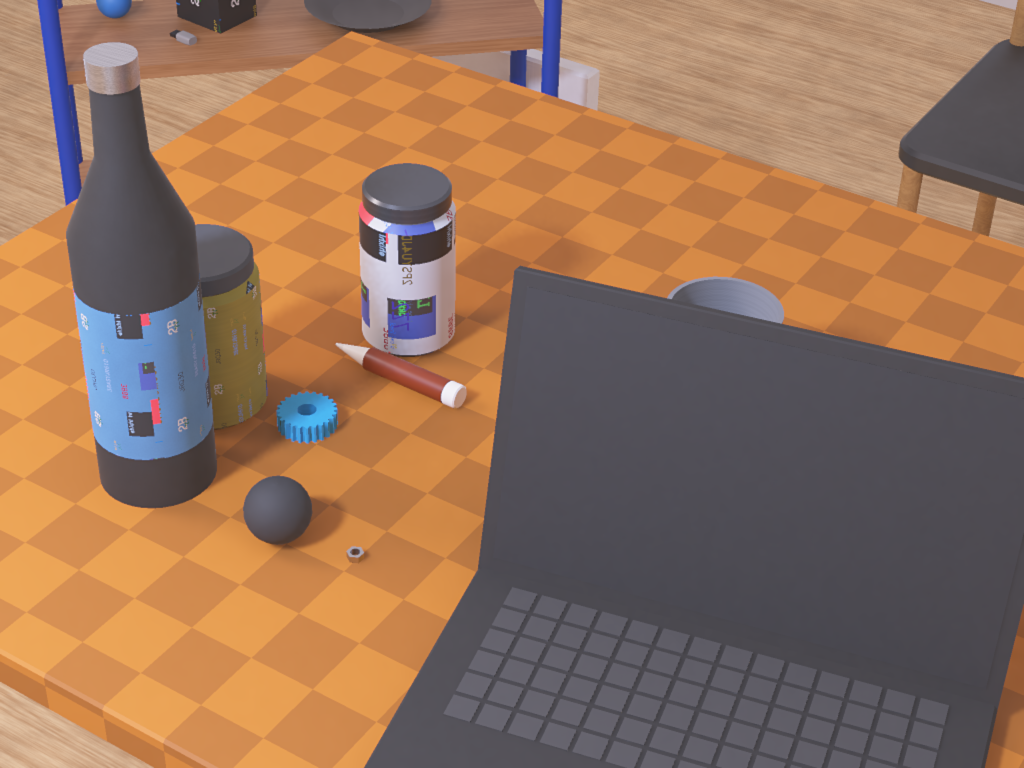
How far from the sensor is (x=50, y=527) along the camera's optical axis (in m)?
1.18

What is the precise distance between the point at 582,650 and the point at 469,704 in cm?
7.9

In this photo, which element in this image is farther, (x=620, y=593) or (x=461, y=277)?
(x=461, y=277)

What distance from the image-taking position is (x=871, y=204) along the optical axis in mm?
1522

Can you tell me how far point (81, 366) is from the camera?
1.32 m

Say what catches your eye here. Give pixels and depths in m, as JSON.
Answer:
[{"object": "laptop", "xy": [727, 550], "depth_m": 1.087}, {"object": "ball", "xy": [277, 510], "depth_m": 1.149}]

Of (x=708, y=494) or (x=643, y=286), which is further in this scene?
(x=643, y=286)

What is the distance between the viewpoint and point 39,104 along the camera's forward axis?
3509 millimetres

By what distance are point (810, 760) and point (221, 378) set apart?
0.46 meters

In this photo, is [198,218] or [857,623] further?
[198,218]

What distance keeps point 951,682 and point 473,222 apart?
58.5 centimetres

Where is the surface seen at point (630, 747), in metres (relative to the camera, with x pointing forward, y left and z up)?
(1.030, -0.065, -0.199)

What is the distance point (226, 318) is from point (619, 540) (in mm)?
300

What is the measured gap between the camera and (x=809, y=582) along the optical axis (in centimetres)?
107.6

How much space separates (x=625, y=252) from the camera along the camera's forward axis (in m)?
1.46

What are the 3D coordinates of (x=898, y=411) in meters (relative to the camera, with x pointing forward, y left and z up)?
(1.026, -0.211, -0.015)

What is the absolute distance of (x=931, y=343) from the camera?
136.8 cm

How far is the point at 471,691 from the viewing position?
1.06 metres
